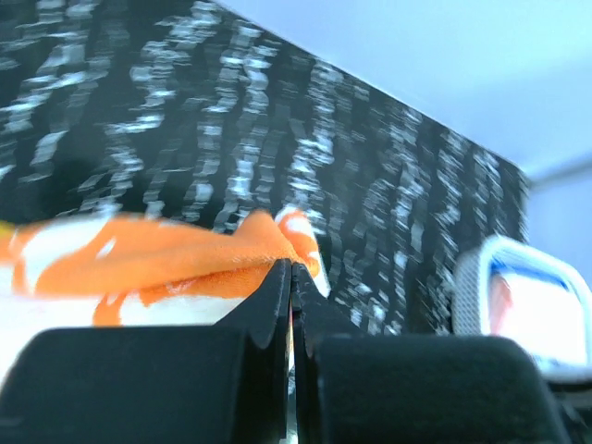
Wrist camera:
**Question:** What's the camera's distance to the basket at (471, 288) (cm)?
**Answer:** 63.5 cm

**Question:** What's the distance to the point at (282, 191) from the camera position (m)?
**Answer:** 0.582 m

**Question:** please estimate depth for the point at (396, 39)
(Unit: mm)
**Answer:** 624 mm

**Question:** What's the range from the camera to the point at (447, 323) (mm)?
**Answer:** 677 mm

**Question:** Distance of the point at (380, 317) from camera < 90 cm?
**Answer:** yes

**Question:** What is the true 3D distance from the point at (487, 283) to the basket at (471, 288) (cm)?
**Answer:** 3.0 cm

